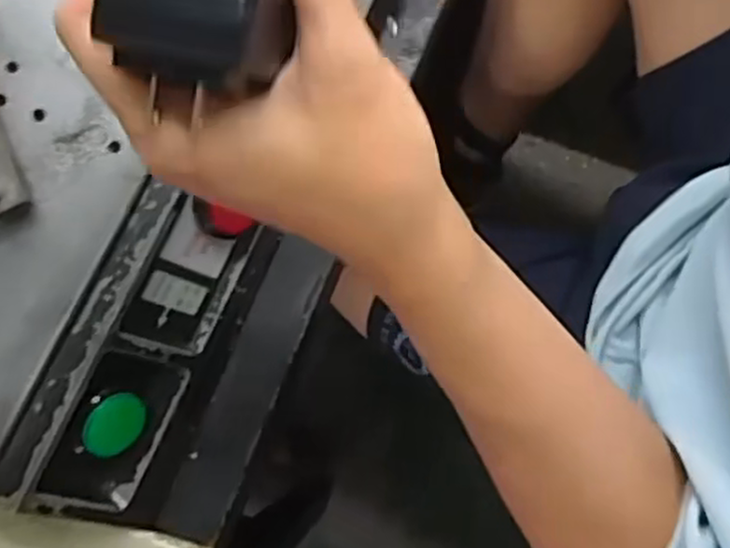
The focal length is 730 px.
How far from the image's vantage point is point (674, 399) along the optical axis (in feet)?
1.19

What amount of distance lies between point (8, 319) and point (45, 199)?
2.60 inches

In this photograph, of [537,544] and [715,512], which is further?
[537,544]

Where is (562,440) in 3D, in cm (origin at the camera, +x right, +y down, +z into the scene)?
(7.6, 6.1, 28.2)

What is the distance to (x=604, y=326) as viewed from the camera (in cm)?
50.2

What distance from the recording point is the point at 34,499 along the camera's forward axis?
41.7cm

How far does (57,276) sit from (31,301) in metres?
0.02

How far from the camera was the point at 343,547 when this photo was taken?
108.7 centimetres

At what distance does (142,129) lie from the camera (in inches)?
8.11

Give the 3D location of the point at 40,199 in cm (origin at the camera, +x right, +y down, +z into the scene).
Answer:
(-17.6, -4.4, 42.2)

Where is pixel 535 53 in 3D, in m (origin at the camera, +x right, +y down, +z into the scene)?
(0.140, -0.181, 0.567)

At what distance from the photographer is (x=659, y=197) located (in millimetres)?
507

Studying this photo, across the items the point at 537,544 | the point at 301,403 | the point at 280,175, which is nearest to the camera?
the point at 280,175

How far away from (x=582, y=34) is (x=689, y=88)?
10.9 cm

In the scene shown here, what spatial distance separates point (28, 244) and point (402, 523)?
0.81 meters

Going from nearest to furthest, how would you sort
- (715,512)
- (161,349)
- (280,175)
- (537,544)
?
(280,175) → (715,512) → (537,544) → (161,349)

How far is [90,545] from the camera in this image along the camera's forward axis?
1.564 feet

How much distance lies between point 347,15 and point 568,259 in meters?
0.41

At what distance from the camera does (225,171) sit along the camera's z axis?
0.706 feet

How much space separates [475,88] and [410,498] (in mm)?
673

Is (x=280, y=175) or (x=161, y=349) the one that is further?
(x=161, y=349)

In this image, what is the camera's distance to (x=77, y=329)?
0.42 meters
